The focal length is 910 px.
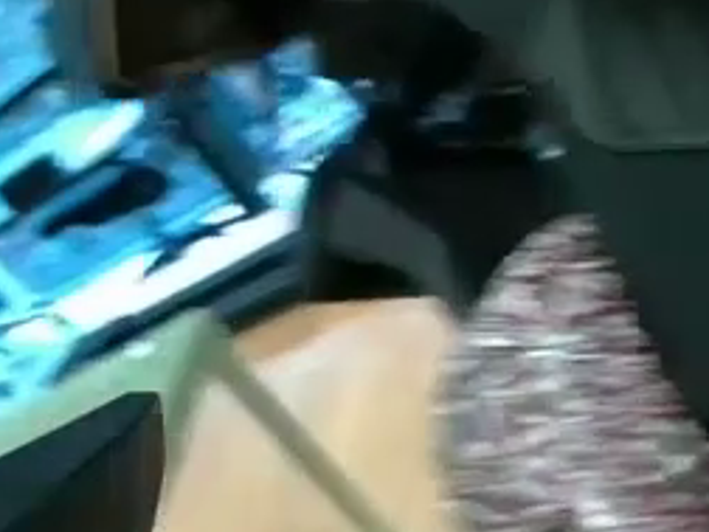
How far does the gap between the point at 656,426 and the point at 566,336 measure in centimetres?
1.5

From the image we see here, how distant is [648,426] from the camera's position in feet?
0.356

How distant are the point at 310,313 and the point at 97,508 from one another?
0.503 metres

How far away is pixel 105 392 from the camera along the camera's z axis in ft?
0.985

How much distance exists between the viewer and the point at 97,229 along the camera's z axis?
3.274 metres

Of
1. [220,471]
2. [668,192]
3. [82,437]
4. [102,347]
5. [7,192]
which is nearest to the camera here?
[82,437]

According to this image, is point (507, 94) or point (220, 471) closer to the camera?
point (507, 94)

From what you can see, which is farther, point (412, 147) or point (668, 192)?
point (412, 147)

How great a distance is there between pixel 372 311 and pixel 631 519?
437 millimetres

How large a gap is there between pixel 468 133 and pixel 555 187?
0.069 ft

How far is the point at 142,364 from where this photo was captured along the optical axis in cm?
29.4

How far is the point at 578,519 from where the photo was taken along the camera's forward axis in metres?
0.106

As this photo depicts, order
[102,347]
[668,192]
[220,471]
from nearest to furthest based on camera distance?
[668,192] < [220,471] < [102,347]

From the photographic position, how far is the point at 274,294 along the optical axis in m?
0.615

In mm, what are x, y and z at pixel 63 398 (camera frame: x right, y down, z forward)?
(-103, 47, 322)

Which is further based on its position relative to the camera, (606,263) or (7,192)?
(7,192)

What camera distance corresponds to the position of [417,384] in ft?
1.491

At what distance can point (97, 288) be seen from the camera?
3.462 metres

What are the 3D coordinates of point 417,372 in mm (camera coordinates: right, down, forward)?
(32, 54, 461)

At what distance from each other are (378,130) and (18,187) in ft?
6.855

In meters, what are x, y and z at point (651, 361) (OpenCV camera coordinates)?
(0.036, 0.012, 0.111)

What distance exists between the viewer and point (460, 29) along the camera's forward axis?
0.572ft

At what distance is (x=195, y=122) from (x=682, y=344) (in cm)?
225.5
